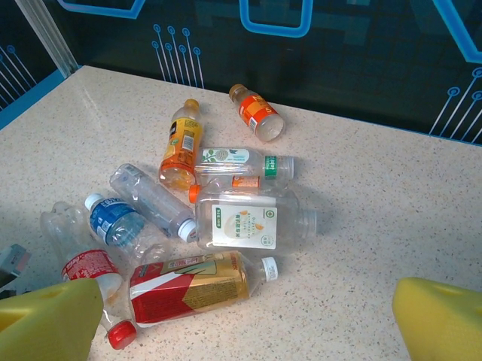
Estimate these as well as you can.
hmm, the white-labelled bottle located at [151, 199]... left of my hand or right? left
What's the approach-axis offset to the white cap located at [188, 233] from the fingertips, in metres? Just the number. 0.278
If you want to line up with the white cap located at [188, 233], is it a left or a right move? left
Estimate how far from the lens the white-labelled bottle located at [151, 199] is. Measure in metres. Just the number. 0.455
